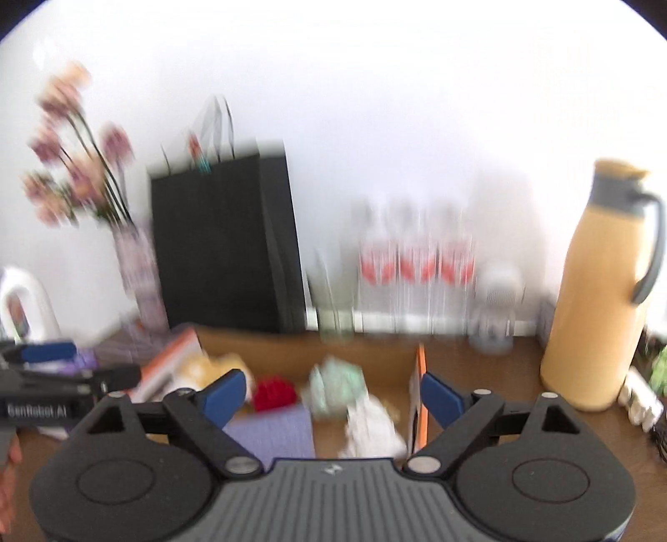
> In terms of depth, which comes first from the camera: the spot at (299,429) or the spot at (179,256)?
The spot at (299,429)
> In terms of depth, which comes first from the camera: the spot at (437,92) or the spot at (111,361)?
The spot at (437,92)
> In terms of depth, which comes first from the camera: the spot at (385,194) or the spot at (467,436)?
The spot at (467,436)
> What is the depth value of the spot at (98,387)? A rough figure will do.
About 136 millimeters
